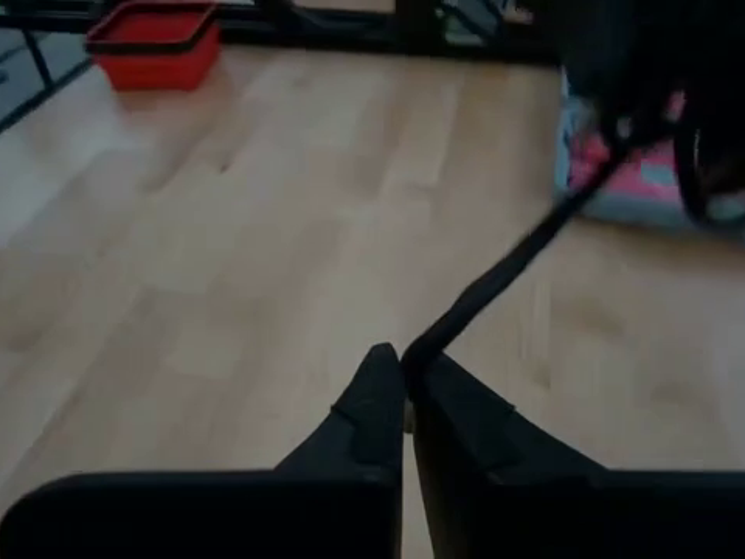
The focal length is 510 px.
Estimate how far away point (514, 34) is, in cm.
52.5
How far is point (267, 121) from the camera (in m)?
0.466
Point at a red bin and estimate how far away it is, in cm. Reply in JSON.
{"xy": [154, 41], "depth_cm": 52.7}
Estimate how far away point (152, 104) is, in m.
0.499
